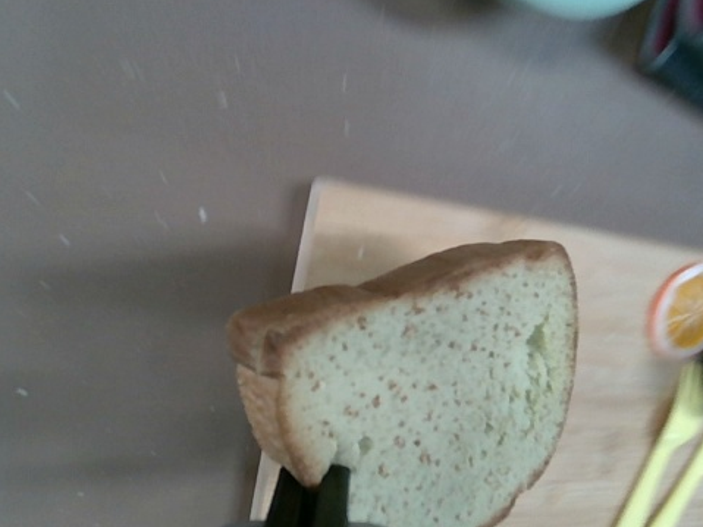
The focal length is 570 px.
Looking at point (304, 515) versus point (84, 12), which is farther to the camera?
point (84, 12)

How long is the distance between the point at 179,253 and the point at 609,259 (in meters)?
0.220

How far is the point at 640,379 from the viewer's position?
1.083ft

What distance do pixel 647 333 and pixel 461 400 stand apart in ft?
0.644

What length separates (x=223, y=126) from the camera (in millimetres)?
240

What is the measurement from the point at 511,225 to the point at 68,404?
0.728 ft

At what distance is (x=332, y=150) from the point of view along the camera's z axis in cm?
25.6

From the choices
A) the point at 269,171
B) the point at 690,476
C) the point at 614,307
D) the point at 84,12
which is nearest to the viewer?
the point at 84,12

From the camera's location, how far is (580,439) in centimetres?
32.8

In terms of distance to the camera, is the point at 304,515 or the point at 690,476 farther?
the point at 690,476

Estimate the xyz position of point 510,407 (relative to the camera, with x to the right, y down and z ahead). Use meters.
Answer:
(0.056, 0.051, 0.197)

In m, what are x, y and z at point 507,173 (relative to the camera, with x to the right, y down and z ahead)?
(0.078, -0.044, 0.285)

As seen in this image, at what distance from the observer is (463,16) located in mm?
259

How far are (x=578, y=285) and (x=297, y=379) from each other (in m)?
0.209

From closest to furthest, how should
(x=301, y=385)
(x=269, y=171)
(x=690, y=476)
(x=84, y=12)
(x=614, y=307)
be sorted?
(x=301, y=385), (x=84, y=12), (x=269, y=171), (x=614, y=307), (x=690, y=476)

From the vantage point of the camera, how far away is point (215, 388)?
26.6 centimetres

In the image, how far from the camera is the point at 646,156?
1.012 feet

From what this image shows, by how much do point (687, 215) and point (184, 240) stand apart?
0.279 metres

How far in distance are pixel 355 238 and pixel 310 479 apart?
5.09 inches

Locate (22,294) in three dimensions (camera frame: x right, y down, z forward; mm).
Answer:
(-135, 13, 231)

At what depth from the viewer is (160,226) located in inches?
9.52

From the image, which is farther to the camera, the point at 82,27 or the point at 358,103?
the point at 358,103

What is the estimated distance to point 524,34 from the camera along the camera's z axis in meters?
0.270
